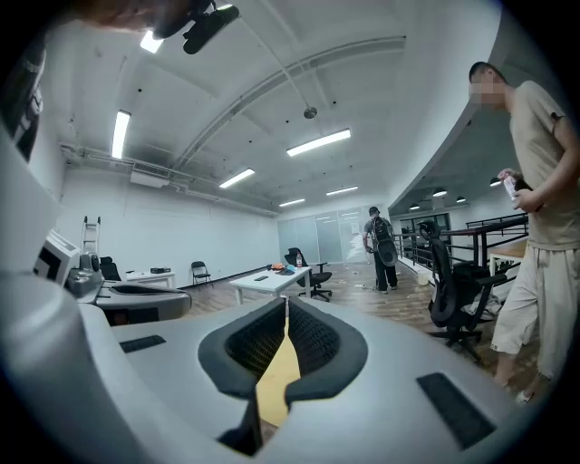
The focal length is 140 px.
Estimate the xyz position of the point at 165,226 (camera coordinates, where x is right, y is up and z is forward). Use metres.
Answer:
(-3.466, 0.101, 3.137)

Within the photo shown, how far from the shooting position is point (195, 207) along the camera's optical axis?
4.001 meters

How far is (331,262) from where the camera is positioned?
5756 mm

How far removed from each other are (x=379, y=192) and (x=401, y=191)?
184.0cm

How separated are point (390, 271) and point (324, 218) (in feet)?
12.592

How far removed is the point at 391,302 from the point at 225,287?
3935mm

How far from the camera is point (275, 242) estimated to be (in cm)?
716.4

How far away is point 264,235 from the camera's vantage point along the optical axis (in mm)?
6572

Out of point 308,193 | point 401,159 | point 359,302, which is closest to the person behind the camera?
point 359,302

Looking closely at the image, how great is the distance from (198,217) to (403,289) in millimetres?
5757

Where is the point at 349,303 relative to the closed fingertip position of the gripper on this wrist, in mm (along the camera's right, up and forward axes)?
(1054, -1203, 1969)

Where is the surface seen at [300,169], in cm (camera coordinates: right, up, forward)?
(44.2, 216.6, 466.3)

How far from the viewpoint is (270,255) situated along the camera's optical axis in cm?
674.6

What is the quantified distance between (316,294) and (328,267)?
300.5cm

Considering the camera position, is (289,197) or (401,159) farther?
(289,197)

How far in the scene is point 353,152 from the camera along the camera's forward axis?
375.1 centimetres

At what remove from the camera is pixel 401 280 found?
2.518m

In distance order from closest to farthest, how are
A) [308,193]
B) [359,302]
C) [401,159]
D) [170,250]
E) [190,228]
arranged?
1. [359,302]
2. [401,159]
3. [170,250]
4. [190,228]
5. [308,193]

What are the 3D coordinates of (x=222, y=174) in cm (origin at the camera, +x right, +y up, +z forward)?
(-229.0, 193.4, 436.7)

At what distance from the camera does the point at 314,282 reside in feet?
7.579

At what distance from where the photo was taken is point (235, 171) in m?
4.350

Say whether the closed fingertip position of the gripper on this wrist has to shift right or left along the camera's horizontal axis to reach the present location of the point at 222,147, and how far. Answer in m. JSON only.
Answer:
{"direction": "left", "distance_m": 1.675}

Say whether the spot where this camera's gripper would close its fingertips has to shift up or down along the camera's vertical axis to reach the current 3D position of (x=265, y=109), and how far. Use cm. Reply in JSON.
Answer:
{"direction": "up", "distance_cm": 239.5}

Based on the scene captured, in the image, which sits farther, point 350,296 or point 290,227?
point 290,227

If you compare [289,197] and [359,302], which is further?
[289,197]

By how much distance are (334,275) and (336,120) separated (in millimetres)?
4121

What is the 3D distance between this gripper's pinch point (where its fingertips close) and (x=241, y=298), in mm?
1539
